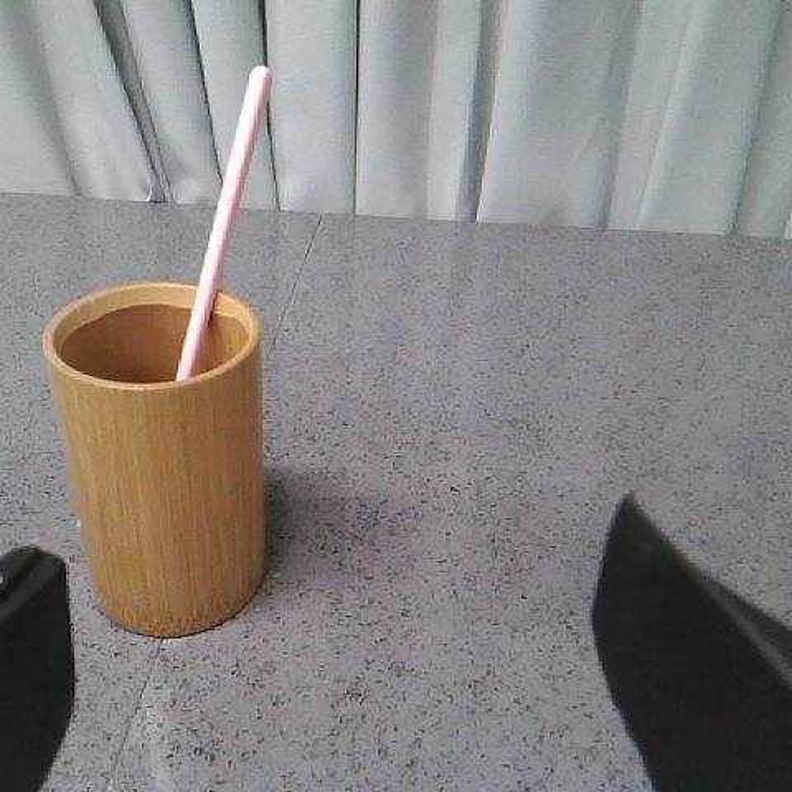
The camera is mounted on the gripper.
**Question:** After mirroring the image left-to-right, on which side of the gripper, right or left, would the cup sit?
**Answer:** Right

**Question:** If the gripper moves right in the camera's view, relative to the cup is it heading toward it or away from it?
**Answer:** Away from it

